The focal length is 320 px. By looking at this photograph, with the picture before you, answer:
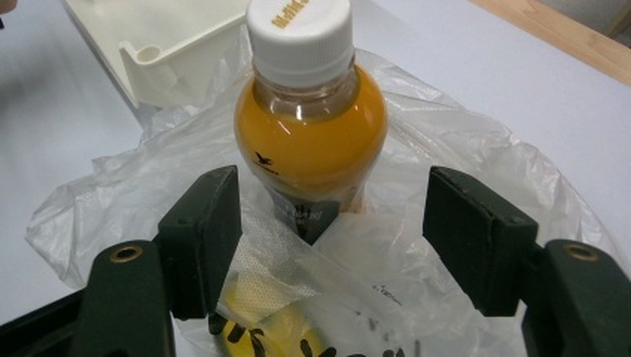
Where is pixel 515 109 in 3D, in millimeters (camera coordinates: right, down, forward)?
(169, -58, 270)

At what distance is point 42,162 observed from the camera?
0.902 ft

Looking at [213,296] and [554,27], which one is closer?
[213,296]

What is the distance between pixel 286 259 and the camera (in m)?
0.15

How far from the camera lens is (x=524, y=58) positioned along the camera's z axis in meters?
0.30

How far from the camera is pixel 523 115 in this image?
26.6 cm

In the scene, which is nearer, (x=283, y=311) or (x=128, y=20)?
(x=283, y=311)

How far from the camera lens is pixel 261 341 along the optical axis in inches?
5.89

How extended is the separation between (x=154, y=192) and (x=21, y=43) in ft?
1.12

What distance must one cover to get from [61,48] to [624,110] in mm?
547

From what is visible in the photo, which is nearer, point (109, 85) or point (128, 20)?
point (109, 85)

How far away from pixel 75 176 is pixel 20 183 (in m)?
0.05

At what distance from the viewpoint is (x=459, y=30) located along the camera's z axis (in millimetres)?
324

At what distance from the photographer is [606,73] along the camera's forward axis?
0.31m

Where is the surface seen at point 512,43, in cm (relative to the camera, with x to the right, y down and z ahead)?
(19.0, -12.9, 30.9)

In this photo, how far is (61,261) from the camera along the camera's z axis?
0.549 ft

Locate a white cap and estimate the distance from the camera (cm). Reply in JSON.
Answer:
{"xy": [298, 34], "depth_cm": 8.2}

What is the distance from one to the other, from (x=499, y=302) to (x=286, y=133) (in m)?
0.07
